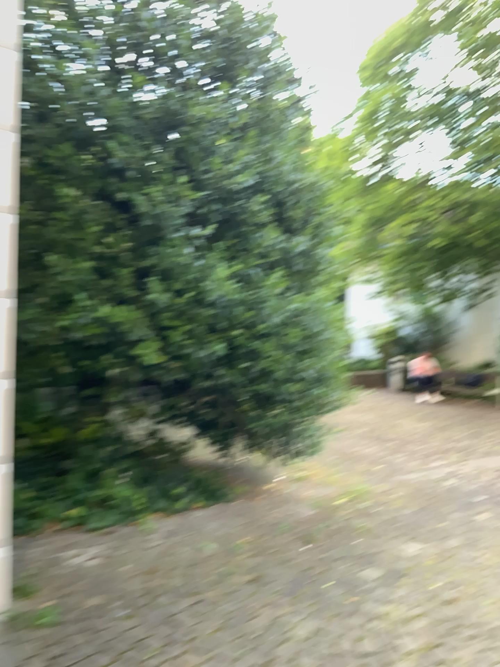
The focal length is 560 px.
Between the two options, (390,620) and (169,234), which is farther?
(169,234)

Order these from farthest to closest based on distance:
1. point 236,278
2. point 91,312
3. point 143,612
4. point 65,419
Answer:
point 65,419, point 236,278, point 91,312, point 143,612

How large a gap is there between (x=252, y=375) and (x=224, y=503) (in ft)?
3.67

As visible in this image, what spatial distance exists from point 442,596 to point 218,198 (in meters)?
2.73

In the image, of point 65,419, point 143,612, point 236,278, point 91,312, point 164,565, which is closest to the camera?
point 143,612

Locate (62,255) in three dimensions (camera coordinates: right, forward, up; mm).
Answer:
(-1142, 3420, 434)

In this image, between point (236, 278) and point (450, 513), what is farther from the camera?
point (450, 513)

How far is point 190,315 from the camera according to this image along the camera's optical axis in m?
3.61

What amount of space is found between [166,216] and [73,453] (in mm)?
2088

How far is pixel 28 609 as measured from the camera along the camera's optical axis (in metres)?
2.57

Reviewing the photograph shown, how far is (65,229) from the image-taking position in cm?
339

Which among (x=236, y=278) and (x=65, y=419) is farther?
(x=65, y=419)

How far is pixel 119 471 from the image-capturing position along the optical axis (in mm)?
4422

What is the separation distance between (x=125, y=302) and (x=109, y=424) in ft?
4.70

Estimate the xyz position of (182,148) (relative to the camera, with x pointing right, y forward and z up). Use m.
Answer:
(-0.40, 3.32, 1.06)

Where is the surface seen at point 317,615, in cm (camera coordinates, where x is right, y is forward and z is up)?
(33, 267, -138)

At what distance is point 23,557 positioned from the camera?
3.12 m

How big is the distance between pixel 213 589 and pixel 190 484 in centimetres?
169

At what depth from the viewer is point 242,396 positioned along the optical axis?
3984 millimetres

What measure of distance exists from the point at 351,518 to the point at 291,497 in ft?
1.99

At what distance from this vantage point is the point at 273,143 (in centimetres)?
379

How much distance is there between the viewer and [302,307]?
402 cm

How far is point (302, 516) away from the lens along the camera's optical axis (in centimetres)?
416
